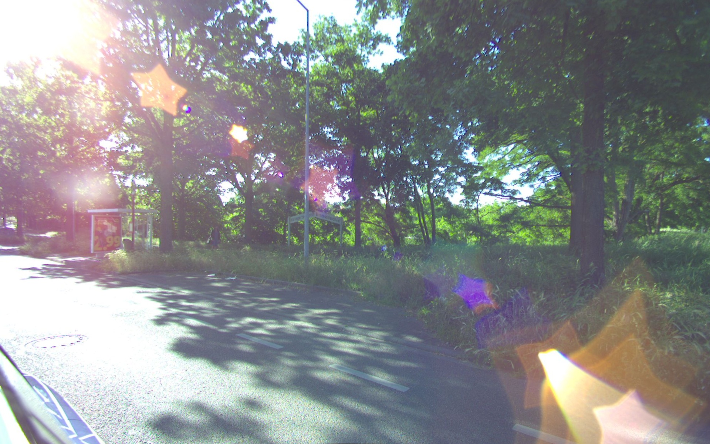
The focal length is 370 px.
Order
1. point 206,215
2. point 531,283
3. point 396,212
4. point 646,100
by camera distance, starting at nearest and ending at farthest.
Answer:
point 646,100
point 531,283
point 396,212
point 206,215

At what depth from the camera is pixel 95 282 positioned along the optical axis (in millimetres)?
10991

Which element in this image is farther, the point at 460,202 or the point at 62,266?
the point at 460,202

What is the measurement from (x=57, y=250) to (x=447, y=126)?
27.1 meters

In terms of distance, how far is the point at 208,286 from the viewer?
32.9ft

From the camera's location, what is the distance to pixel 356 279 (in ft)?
28.2

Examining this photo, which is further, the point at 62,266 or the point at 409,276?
the point at 62,266

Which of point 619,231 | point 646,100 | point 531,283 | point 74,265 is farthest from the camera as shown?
point 619,231

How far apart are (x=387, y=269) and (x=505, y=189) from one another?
1593 cm

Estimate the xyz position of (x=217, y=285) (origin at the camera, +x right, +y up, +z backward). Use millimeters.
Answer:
(-3673, -1749, -10306)

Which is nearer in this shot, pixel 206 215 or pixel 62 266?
pixel 62 266

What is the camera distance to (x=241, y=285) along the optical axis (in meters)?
10.2

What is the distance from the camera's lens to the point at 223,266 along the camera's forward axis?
1281cm

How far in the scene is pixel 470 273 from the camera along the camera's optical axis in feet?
20.2

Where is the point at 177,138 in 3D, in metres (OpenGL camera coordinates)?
(-8.22, 3.83, -17.63)

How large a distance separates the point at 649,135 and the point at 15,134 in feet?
112

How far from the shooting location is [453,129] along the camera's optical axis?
467cm

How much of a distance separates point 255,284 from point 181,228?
24974mm

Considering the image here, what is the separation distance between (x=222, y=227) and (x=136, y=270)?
22.6 meters

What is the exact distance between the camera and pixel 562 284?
19.9 ft

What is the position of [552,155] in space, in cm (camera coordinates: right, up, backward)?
(1153, 362, -2094)

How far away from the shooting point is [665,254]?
36.4 feet

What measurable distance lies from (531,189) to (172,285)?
22054 mm
